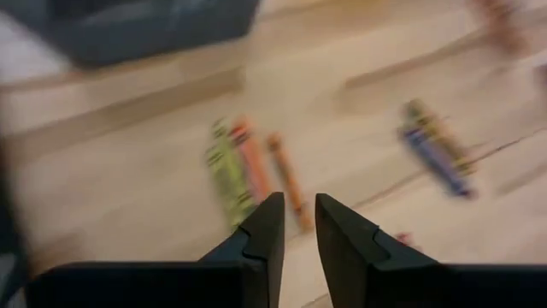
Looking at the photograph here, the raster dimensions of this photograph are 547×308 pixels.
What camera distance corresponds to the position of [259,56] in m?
0.27

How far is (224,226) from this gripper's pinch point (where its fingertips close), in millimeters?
139

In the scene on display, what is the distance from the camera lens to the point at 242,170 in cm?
24.2

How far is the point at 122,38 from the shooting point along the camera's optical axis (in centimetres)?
22.3

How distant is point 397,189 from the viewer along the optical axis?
0.27m

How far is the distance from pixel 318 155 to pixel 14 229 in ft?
0.81

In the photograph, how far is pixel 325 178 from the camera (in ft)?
0.85

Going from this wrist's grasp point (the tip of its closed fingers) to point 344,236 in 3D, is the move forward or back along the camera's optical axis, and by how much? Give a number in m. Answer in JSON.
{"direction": "back", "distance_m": 0.037}

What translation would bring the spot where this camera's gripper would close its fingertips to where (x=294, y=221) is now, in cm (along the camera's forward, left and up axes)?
(13.5, -0.6, -3.8)

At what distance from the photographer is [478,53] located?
33.0 centimetres

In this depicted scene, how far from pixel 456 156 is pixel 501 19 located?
0.684 feet

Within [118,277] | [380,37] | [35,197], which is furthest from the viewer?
[380,37]

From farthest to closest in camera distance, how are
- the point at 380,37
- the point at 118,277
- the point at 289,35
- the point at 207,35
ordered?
the point at 380,37 → the point at 289,35 → the point at 207,35 → the point at 118,277

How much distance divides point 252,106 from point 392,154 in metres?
0.15

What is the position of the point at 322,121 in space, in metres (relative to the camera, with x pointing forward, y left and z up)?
(0.270, -0.046, 0.034)

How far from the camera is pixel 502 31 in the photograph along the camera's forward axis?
345 millimetres

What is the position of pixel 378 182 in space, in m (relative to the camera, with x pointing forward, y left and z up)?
(0.267, -0.099, -0.025)

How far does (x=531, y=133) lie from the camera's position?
318 millimetres

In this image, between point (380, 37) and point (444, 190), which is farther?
point (380, 37)

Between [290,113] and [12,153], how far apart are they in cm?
23.0

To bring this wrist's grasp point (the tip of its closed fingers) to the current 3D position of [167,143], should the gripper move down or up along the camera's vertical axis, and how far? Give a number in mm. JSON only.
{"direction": "up", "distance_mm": 31}

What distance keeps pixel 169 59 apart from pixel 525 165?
0.39m

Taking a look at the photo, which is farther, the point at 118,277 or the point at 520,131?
the point at 520,131

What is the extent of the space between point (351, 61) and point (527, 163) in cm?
23.1

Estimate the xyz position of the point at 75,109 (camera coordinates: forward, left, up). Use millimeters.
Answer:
(231, 169, 39)

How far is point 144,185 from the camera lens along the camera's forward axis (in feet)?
0.75

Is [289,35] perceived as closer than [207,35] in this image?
No
